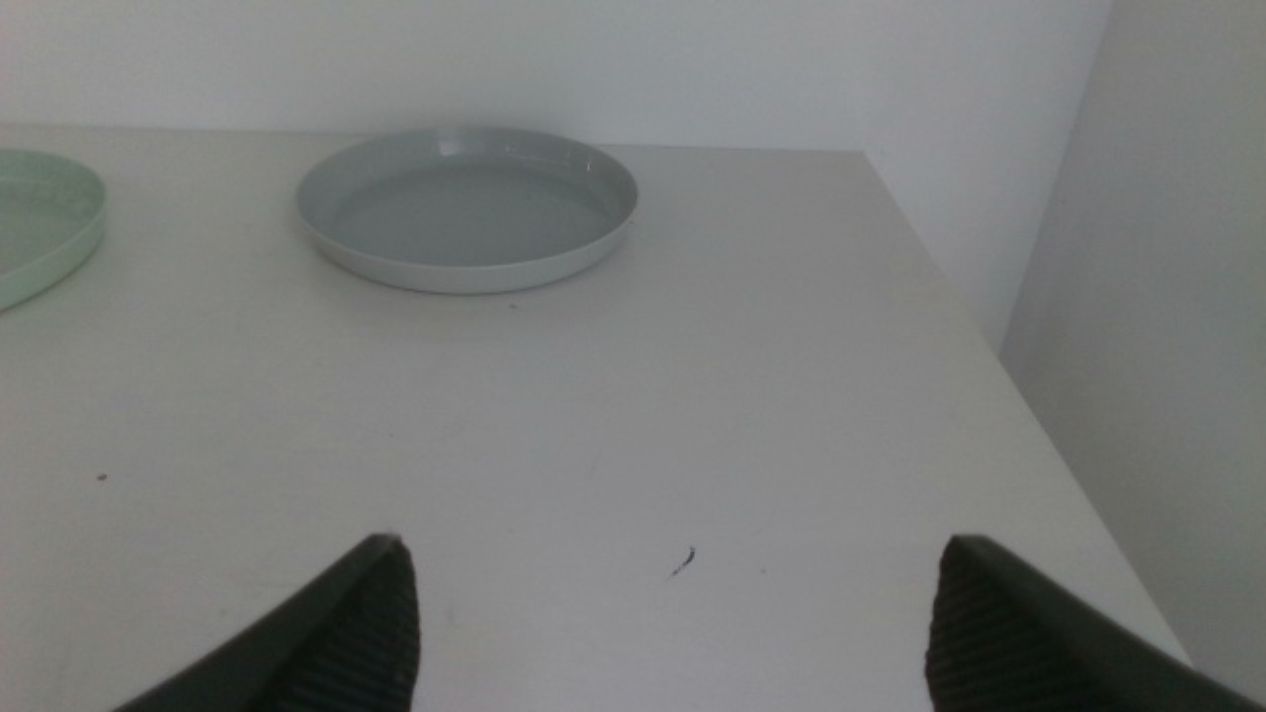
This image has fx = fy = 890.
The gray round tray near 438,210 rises 1.9 centimetres from the table.
